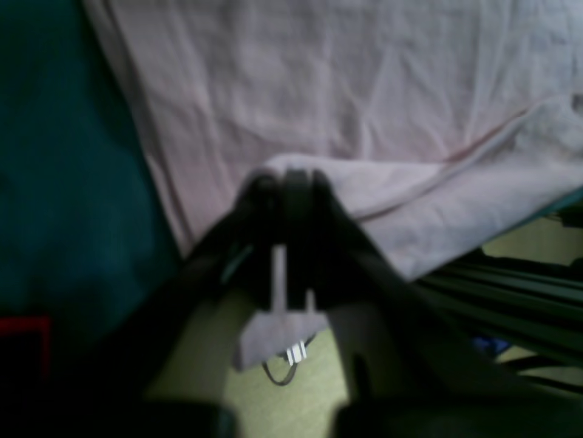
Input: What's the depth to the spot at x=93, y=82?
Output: 132 mm from the camera.
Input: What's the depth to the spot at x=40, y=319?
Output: 126 mm from the camera.
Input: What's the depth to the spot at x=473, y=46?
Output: 227 mm from the camera.
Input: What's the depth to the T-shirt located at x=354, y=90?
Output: 187 mm from the camera.
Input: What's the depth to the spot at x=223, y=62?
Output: 154 mm from the camera.
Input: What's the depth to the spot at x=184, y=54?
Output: 146 mm from the camera.
